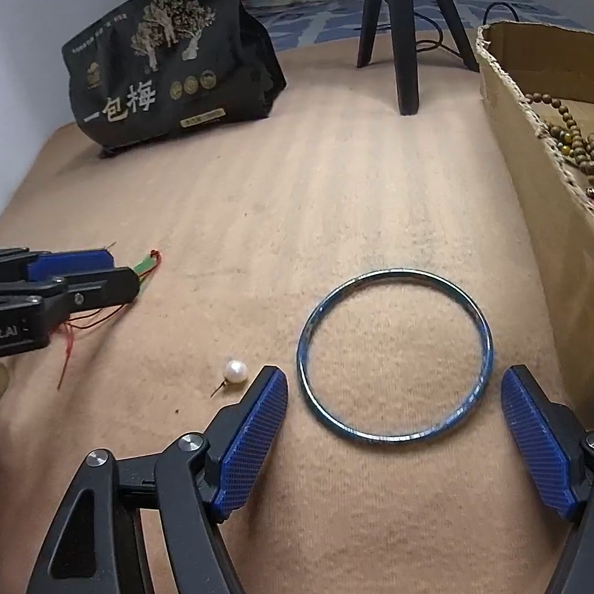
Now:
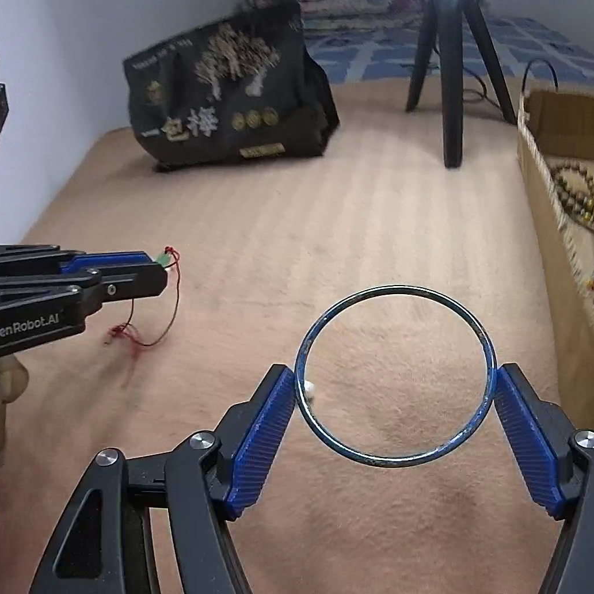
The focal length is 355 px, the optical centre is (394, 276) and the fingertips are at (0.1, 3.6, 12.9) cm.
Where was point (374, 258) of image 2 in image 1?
[319, 208]
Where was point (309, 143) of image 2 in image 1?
[253, 105]
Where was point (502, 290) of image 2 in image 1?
[471, 234]
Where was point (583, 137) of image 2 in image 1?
[553, 72]
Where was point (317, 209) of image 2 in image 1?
[258, 167]
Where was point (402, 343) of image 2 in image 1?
[350, 305]
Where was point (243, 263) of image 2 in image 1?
[178, 233]
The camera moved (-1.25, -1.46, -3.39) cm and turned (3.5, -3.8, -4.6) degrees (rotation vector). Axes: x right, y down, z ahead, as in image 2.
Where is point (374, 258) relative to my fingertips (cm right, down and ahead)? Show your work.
In image 1: (319, 208)
Lens distortion: small
Corrected for the turn = (319, 208) rotated by (-3.5, 3.8, 4.6) degrees = (349, 226)
Parallax in y = 226 - 258 = -32 px
Pixels from centre = 226 - 276 = -50 px
Depth = (focal length * move down - pixels from centre * move ahead) / parallax = (355 * (-1.46) - (-50) * (-3.39)) / (-32) = (-518.3 - 169.5) / (-32) = -687.8 / (-32) = 21.5 cm
Right of the camera = (x - centre x) * depth / focal length = (374 - 394) * 21.5 / 355 = -1.2 cm
Down from the camera = (y - centre y) * depth / focal length = (258 - 276) * 21.5 / 355 = -1.1 cm
From the fingertips = (right, down, depth) - fingertips = (-1.2, -1.1, 21.5) - (0.1, 3.6, 12.9) = (-1.3, -4.7, 8.6) cm
Between the fingers? no
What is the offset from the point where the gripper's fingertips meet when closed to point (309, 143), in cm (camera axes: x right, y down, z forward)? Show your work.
In image 1: (253, 105)
Lens distortion: too large to triangulate
Depth by eye ~ 30.2 cm
Right of the camera ~ -7.7 cm
Down from the camera ~ -12.3 cm
From the fingertips = (right, down, depth) - fingertips = (-7.7, -12.3, 30.2) - (0.1, 3.6, 12.9) = (-7.8, -15.9, 17.3) cm
Between the fingers? no
